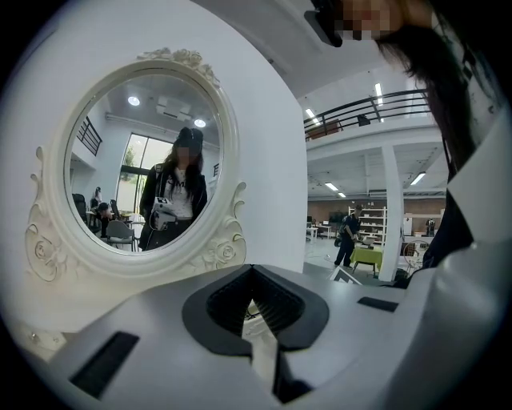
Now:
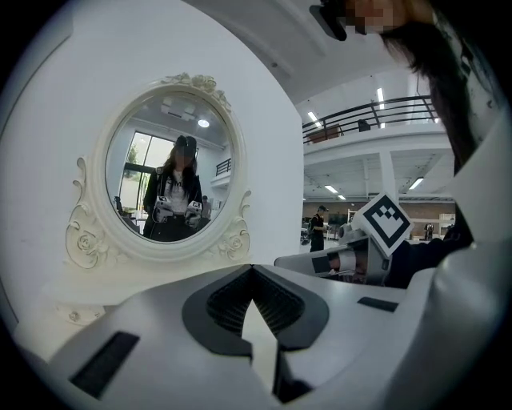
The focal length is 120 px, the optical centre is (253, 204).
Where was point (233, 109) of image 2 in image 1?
[222, 85]
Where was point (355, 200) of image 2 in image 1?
[356, 197]
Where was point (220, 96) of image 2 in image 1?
[206, 70]
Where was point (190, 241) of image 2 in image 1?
[165, 250]
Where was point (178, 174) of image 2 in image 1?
moved
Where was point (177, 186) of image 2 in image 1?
moved
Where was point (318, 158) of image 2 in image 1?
[318, 155]
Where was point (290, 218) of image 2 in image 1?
[294, 217]
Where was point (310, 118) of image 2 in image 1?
[308, 115]
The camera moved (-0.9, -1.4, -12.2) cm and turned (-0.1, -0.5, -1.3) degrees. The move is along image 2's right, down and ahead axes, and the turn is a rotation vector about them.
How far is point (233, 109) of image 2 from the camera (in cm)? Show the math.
Same point in image 1: (222, 85)
Lens distortion: too large to triangulate
Estimated depth ≈ 44.2 cm
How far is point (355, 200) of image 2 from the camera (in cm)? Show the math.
Same point in image 1: (356, 197)
Lens distortion: too large to triangulate
Estimated depth ≈ 438.1 cm
